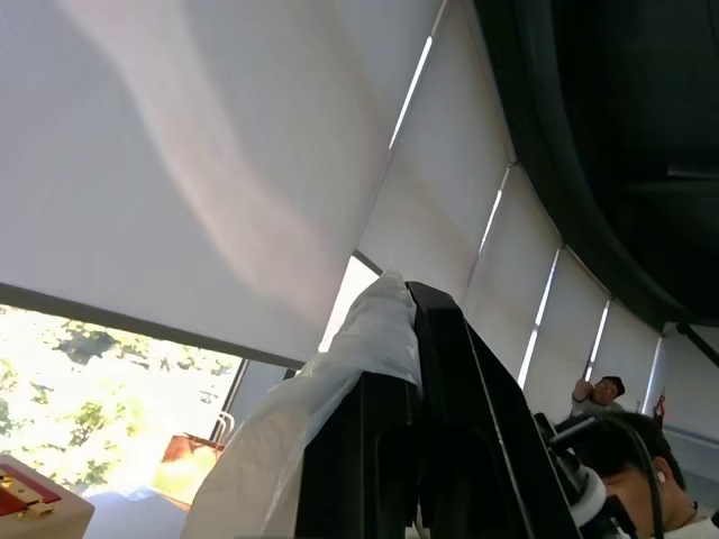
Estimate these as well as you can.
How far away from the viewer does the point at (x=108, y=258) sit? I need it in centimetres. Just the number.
82.4

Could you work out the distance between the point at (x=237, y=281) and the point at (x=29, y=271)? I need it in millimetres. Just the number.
442

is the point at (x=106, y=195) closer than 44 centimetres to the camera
No

